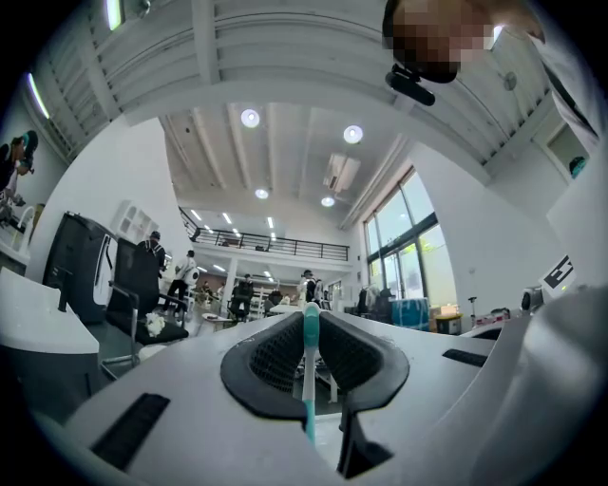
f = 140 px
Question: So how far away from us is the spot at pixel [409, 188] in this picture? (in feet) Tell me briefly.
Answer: 11.4 feet.

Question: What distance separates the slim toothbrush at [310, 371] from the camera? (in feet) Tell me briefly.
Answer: 0.3 feet from the camera.

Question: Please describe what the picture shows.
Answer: A fisheye view shows black gripper jaws around a slim teal and white object above a white surface, with several people, chairs and tall windows in a bright, high-ceilinged room.

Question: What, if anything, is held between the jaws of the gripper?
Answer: A slim teal and white toothbrush-like object

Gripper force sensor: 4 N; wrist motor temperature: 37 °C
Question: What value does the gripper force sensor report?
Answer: 4 N

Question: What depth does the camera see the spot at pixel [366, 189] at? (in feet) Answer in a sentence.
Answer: The camera is 15.2 feet from the spot at pixel [366, 189].

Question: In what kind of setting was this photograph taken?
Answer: A large indoor workspace with white walls

